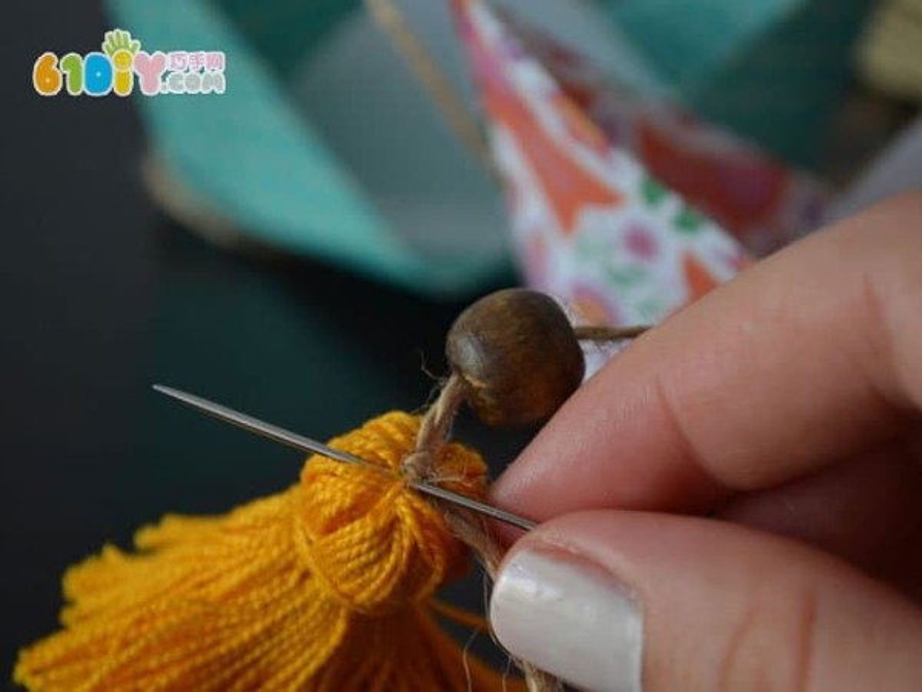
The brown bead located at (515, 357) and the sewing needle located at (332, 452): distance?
0.018 meters.
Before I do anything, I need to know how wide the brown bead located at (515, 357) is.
0.012 meters.
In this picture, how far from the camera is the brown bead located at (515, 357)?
0.168 meters.
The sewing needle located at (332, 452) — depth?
0.168 meters.
